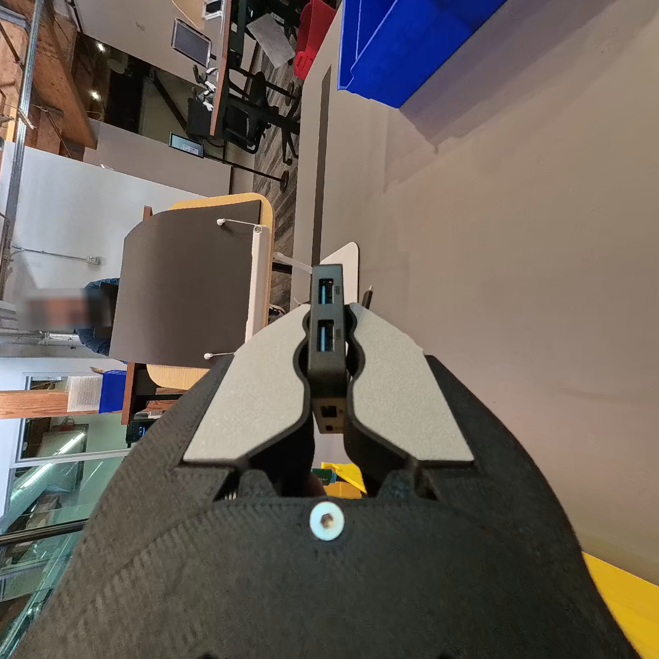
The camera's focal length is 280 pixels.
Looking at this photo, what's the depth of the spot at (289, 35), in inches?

124.5

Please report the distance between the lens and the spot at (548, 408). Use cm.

22.9

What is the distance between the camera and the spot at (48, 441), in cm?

455.8

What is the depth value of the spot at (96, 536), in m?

0.050

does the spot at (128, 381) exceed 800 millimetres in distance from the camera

yes

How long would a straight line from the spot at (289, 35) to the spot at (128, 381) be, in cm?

405.8

